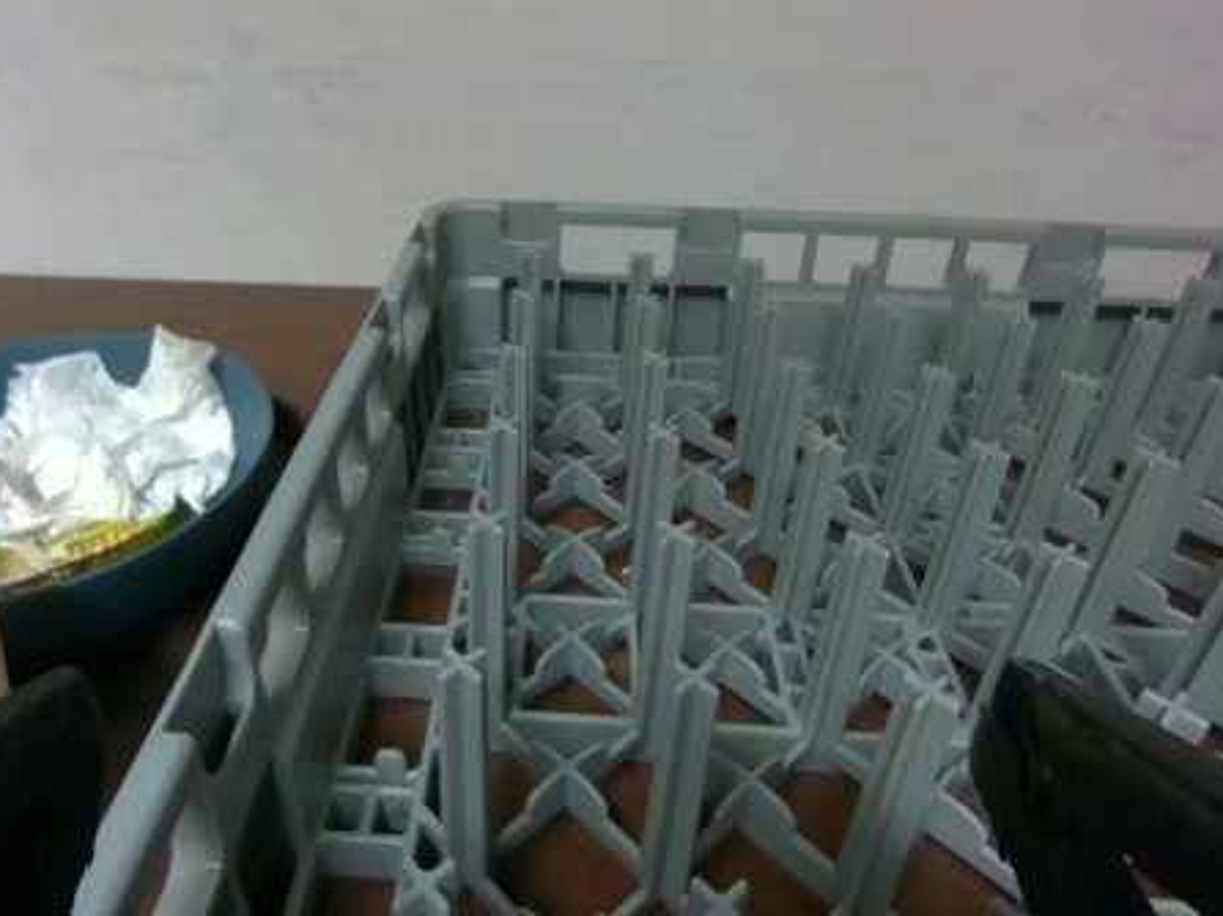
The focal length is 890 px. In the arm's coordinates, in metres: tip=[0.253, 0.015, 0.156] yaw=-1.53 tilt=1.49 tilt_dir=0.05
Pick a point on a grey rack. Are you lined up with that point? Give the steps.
Grey rack: pixel (755, 560)
Spot straight below the gripper: below the picture
Offset right in the picture: about 0.091 m
Offset up in the picture: about 0.227 m
Picture right, in the arm's axes = (cos(yaw), sin(yaw)) = (cos(-1.53), sin(-1.53)) = (0.041, -0.999)
Picture up, in the arm's axes = (-sin(yaw), cos(yaw)) = (0.999, 0.041)
Move = offset right * picture right + offset up * picture up = 0.091 * (0.041, -0.999) + 0.227 * (0.999, 0.041) = (0.231, -0.082) m
Goal = tip + move = (0.253, 0.015) + (0.231, -0.082) = (0.484, -0.067) m
Distance to move = sqrt(0.231^2 + (-0.082)^2) = 0.245 m
Lined up (within 0.02 m)? 0.245 >= 0.02, so no
